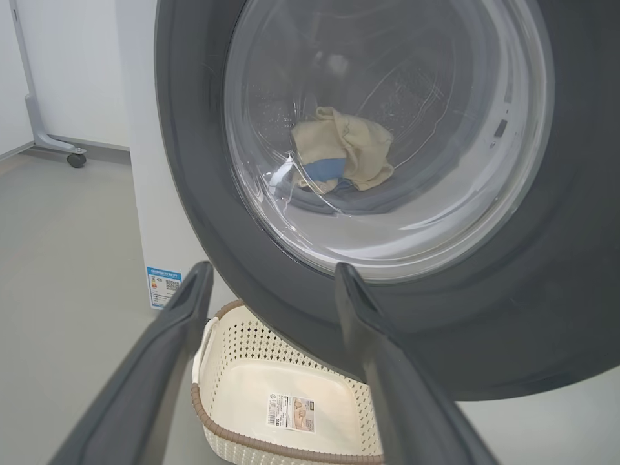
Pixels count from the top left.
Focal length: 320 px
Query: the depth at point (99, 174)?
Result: 109.4 centimetres.
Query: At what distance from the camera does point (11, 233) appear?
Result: 74.2 centimetres.
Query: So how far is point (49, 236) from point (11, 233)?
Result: 10.3 centimetres.
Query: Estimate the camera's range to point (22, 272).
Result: 64.2 centimetres.
